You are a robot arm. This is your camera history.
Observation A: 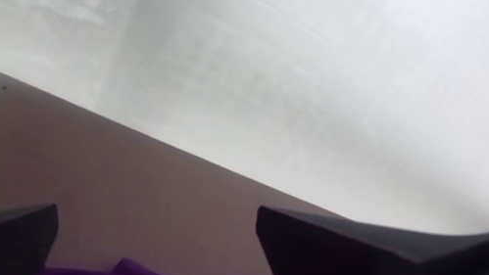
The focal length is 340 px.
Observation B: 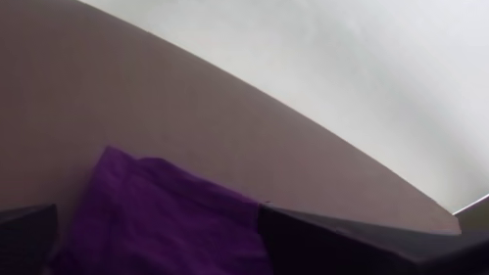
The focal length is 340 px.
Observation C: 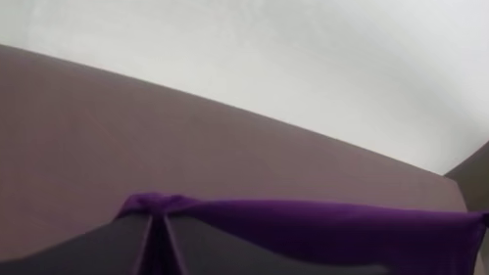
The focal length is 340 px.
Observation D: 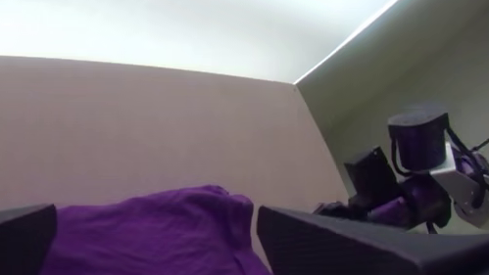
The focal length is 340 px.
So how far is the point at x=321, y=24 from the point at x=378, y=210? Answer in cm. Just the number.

70.6

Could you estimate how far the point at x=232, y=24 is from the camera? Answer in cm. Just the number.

73.5

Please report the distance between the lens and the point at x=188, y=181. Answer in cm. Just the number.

47.6

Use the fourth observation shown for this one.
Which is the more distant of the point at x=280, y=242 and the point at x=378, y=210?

point at x=378, y=210

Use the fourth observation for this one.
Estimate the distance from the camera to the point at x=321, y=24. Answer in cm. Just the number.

91.4

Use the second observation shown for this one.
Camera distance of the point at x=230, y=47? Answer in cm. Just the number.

54.8

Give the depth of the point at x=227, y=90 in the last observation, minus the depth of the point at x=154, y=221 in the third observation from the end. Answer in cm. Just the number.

43.1

